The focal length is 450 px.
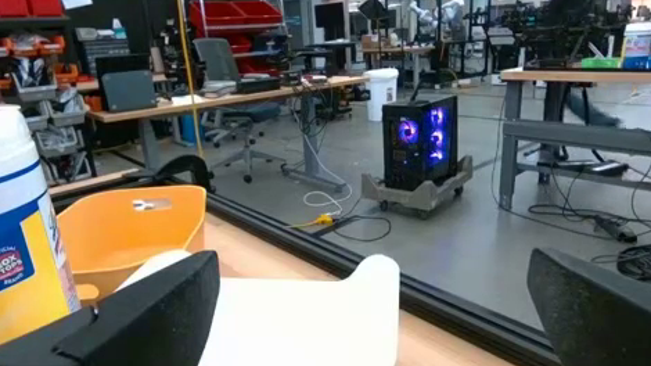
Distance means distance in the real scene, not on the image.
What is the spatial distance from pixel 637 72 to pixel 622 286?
7.309 ft

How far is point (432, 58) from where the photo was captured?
4792 millimetres

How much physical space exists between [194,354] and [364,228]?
254.3 centimetres

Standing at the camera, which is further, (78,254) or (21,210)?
(78,254)

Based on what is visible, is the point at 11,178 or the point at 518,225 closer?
the point at 11,178

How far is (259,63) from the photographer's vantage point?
11.603ft

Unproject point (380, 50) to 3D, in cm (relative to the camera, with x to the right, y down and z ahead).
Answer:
(56.2, -136.2, 463.7)

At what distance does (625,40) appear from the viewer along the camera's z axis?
6.548 ft

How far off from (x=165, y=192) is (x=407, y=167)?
2.495 m

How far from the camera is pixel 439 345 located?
0.370 metres

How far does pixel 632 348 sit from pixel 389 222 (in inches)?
103.22

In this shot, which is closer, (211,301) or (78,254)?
(211,301)

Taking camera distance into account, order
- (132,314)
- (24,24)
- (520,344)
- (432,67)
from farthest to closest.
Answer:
(432,67) > (24,24) > (520,344) > (132,314)

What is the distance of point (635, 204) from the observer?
8.606 feet

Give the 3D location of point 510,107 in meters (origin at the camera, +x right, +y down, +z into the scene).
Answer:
(0.950, -0.388, 2.300)

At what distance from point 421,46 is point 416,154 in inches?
91.62

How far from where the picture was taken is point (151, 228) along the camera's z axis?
1.772ft

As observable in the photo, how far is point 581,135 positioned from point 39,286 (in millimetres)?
2269

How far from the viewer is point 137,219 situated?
1.761ft

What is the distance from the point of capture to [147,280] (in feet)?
0.279

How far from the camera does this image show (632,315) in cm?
7.4

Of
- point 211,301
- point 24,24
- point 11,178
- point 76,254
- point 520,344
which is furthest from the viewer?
point 24,24

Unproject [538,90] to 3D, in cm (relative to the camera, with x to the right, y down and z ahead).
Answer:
(137.9, -59.8, 290.1)
